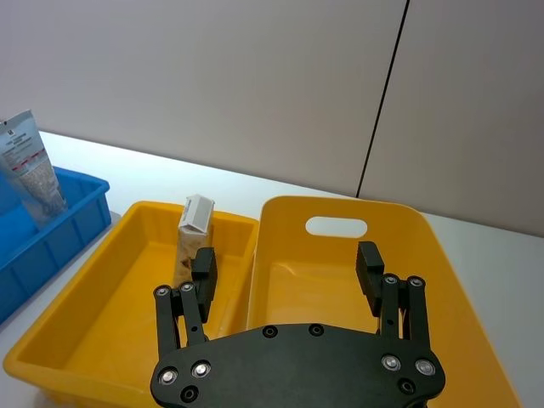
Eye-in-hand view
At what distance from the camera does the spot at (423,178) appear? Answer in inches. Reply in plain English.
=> From where the picture was taken, the spot at (423,178) is about 20.0 in away.
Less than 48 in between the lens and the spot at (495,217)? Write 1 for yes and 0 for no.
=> 1
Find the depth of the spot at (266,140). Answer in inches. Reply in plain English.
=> In camera coordinates, the spot at (266,140) has a depth of 21.8 in.
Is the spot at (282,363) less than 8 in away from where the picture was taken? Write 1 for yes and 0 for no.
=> 1
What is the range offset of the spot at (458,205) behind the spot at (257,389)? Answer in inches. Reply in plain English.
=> The front-to-back separation from the spot at (257,389) back to the spot at (458,205) is 16.4 in.
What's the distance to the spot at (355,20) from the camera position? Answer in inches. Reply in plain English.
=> The spot at (355,20) lies at roughly 16.2 in from the camera.
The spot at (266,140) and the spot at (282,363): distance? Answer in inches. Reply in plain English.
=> A straight line from the spot at (266,140) to the spot at (282,363) would be 18.6 in long.
